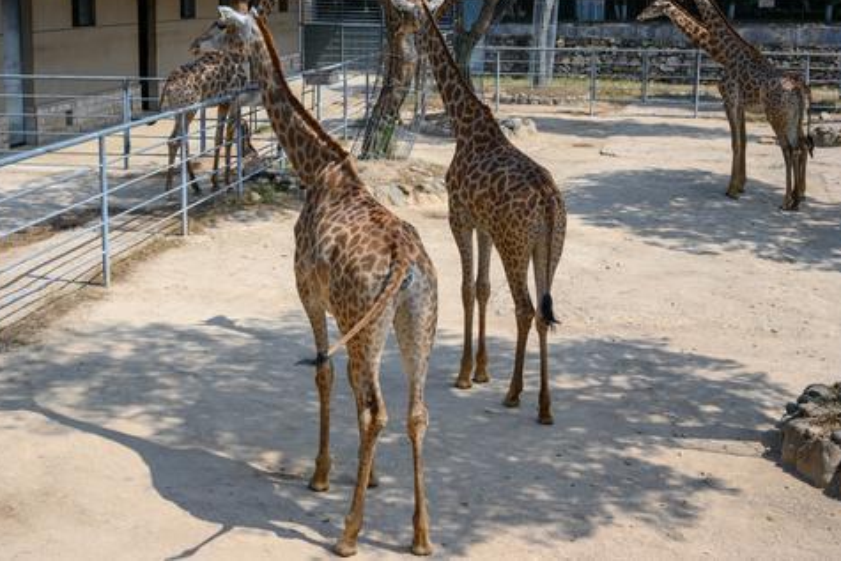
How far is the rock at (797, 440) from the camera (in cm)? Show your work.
Edges: (794, 419), (794, 465)
Actual span: about 23.6 cm
Span in the image = 465 - 419 = 46 px
Focal length: about 1110 px
Distance = focal length * actual span / span in the image = 1110 * 23.6 / 46 = 569.5 cm
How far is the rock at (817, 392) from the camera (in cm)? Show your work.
Edges: (796, 397), (834, 393)
Actual span: about 20.7 cm
Span in the image = sqrt((834 - 796)^2 + (397 - 393)^2) = 38 px
Distance = focal length * actual span / span in the image = 1110 * 20.7 / 38 = 604.7 cm
